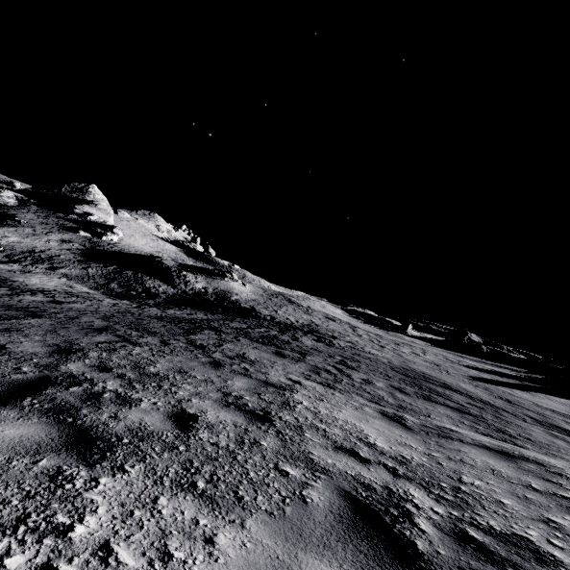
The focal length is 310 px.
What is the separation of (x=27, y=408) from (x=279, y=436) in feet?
8.83

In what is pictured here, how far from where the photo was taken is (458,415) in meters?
8.03

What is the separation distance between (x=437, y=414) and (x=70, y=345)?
28.2ft

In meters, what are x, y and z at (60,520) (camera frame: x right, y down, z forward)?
(-1.23, 1.29, 1.68)

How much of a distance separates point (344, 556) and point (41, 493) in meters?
1.89

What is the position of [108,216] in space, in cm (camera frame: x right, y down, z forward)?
(-3918, -1498, 6798)

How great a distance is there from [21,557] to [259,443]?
87.2 inches

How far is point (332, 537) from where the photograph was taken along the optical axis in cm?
204

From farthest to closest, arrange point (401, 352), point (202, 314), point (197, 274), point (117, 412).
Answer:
1. point (197, 274)
2. point (401, 352)
3. point (202, 314)
4. point (117, 412)

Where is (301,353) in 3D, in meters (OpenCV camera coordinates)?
(0.68, 2.84, 12.71)

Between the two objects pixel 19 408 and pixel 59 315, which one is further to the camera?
pixel 59 315

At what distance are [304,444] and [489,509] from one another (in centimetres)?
183

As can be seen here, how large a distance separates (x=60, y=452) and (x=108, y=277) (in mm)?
33683

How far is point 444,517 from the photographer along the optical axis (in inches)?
103

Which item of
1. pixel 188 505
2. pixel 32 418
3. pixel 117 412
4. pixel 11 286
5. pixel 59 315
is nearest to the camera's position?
pixel 188 505

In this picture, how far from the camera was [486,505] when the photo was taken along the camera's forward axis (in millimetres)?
2971

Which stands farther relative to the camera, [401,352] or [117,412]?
[401,352]

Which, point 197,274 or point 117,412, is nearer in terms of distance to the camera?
point 117,412

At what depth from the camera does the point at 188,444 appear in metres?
3.03

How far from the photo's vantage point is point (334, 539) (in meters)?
2.03

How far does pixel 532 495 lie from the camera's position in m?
3.36

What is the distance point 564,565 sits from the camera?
218 cm

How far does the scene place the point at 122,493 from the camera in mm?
2057
